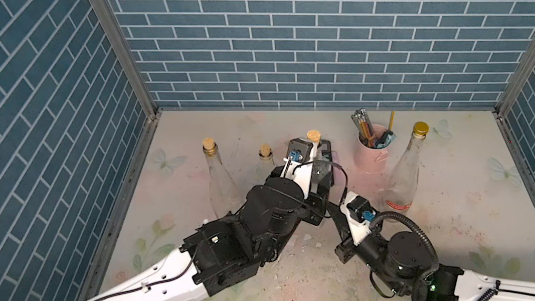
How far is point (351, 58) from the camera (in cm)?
111.4
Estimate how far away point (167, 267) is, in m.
0.460
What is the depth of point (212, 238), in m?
0.488
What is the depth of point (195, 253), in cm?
47.5
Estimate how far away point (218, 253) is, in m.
0.475
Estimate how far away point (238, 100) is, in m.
1.251
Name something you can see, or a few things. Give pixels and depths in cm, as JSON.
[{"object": "pink metal pen bucket", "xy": [369, 161], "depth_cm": 101.4}, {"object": "pens in bucket", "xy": [367, 136], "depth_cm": 101.0}]
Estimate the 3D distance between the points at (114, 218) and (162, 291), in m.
0.702
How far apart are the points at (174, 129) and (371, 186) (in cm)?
65.1
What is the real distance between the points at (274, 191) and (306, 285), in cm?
49.1
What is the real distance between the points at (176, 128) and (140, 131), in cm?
13.8
